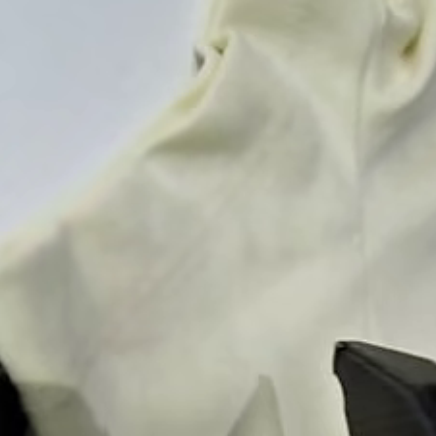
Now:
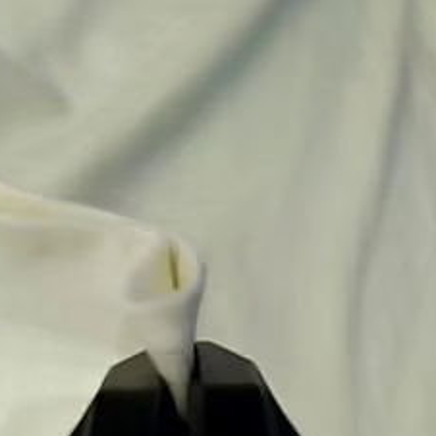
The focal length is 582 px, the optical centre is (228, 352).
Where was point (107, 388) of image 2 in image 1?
on the gripper
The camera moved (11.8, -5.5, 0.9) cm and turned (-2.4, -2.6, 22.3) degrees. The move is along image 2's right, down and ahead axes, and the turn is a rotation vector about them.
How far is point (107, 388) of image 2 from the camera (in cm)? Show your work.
Match in image 1: it moves with the camera, so can't triangulate
Depth by eye ≈ 7.9 cm
